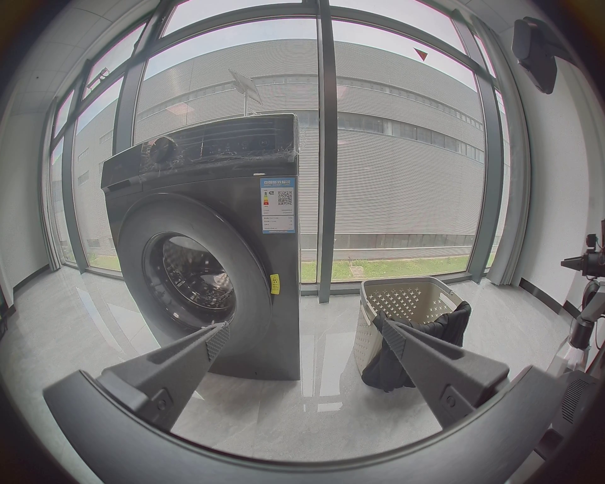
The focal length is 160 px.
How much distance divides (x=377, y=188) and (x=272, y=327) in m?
0.937

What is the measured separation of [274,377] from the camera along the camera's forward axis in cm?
49.6

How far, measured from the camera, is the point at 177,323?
39.1cm

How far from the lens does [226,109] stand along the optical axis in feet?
2.487

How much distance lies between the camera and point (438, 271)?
1.132m

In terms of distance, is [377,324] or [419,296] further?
[419,296]

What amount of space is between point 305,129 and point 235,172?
0.747 metres

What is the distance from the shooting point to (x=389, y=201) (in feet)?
3.122

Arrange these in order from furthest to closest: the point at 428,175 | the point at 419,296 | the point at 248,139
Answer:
the point at 428,175 > the point at 419,296 > the point at 248,139

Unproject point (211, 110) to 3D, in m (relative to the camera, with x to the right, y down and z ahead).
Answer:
(-0.555, -0.808, 0.753)

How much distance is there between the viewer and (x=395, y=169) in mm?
886

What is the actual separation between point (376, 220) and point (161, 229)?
1.055 meters

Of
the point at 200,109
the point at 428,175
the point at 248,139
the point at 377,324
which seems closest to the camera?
the point at 248,139

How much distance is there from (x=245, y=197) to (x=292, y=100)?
85.8 centimetres

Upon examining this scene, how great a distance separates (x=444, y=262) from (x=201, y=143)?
1.684 meters

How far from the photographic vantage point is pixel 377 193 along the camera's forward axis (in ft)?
3.068

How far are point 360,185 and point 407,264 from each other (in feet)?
2.307

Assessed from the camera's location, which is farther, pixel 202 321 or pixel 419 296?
pixel 419 296

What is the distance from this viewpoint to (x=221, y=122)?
25.7 centimetres

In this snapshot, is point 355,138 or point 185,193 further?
point 355,138

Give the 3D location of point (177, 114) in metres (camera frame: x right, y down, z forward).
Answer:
(-0.817, -0.842, 0.740)

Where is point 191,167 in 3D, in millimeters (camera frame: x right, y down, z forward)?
(-219, -147, 270)

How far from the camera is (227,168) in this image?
27.7 cm
